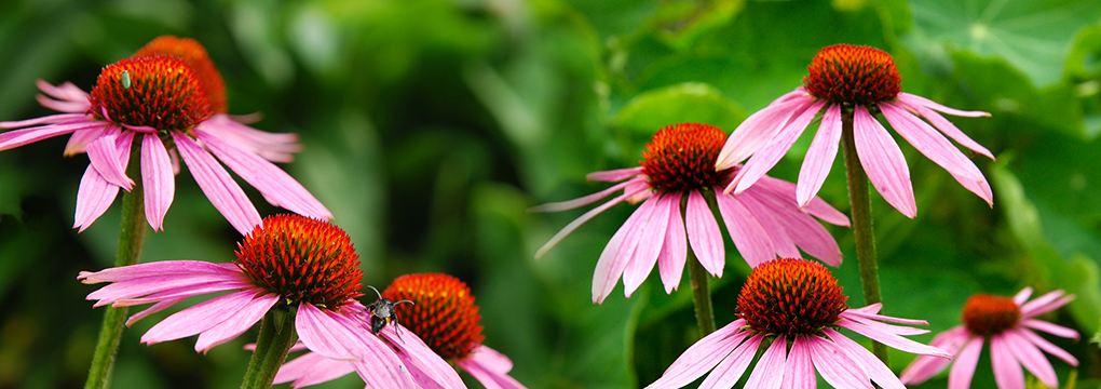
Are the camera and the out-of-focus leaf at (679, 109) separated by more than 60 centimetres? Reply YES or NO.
NO
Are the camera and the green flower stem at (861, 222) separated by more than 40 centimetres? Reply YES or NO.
NO
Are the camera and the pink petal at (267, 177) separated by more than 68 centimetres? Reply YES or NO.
NO
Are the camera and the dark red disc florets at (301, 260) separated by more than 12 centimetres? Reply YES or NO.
YES
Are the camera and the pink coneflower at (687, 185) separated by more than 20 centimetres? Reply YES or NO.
YES
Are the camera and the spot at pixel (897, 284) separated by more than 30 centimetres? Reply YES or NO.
YES
